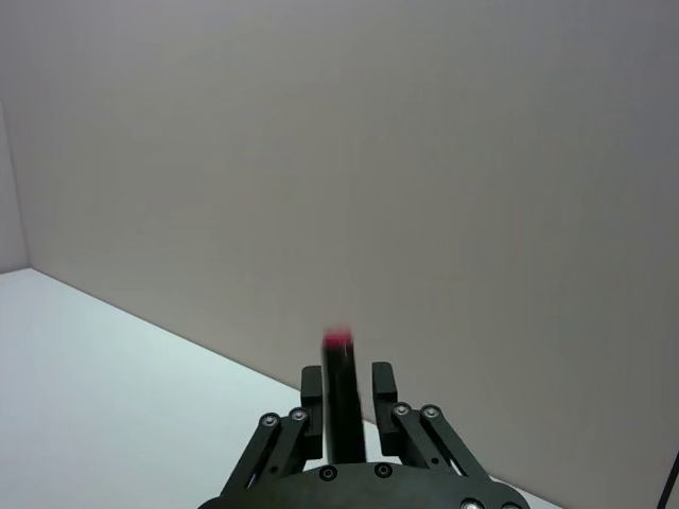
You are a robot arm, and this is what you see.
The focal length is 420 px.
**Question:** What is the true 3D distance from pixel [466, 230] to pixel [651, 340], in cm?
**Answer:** 15.3 cm

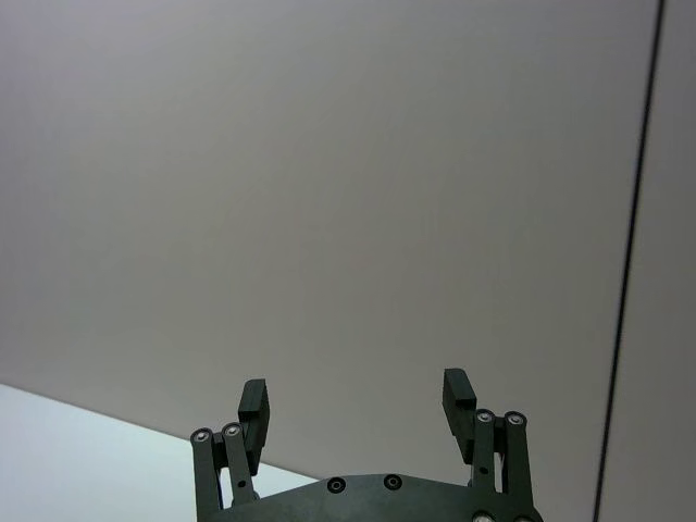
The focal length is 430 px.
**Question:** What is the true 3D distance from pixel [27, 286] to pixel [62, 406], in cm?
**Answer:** 18.4 cm

